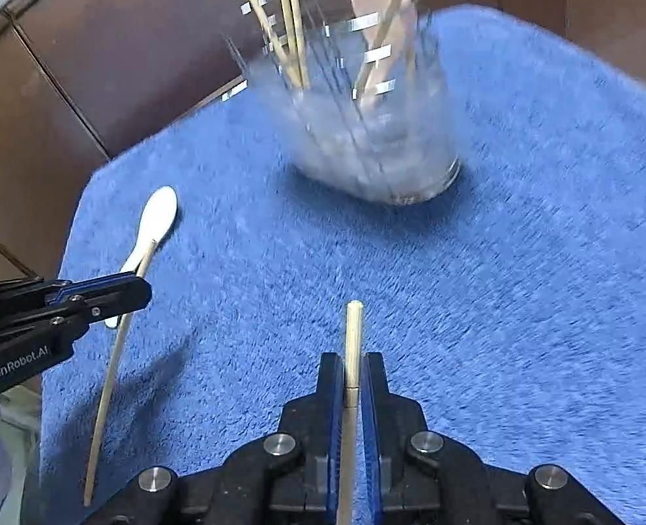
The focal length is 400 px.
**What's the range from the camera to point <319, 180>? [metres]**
0.305 metres

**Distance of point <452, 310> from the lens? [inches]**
8.4 inches

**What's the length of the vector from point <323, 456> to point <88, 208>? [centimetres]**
47.8 centimetres

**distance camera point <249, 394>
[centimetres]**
22.7 centimetres

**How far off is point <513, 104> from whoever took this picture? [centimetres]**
29.2 centimetres

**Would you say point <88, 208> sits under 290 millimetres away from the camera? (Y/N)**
N

